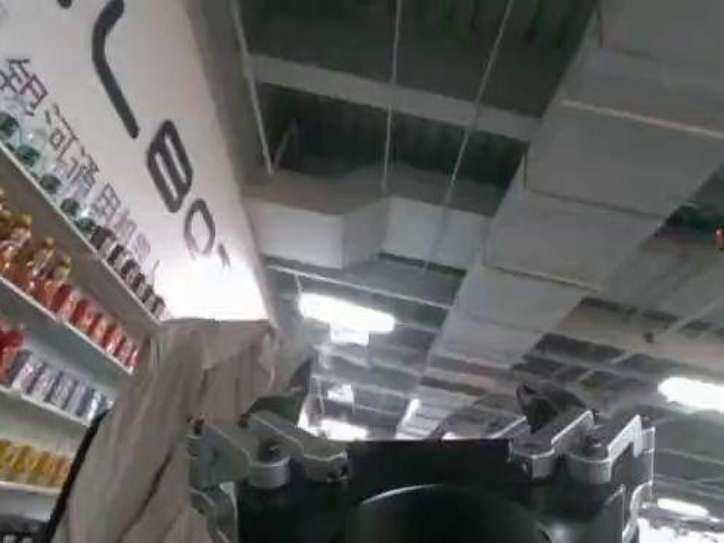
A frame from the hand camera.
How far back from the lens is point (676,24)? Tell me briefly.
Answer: 0.214 m from the camera.
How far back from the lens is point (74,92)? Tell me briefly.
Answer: 0.212 m from the camera.
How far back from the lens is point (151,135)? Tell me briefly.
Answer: 0.277 m from the camera.
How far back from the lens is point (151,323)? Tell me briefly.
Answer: 0.263 m from the camera.
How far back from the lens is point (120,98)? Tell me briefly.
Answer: 0.243 m from the camera.
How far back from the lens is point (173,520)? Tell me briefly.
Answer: 0.085 m from the camera.
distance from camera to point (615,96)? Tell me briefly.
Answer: About 0.251 m from the camera.
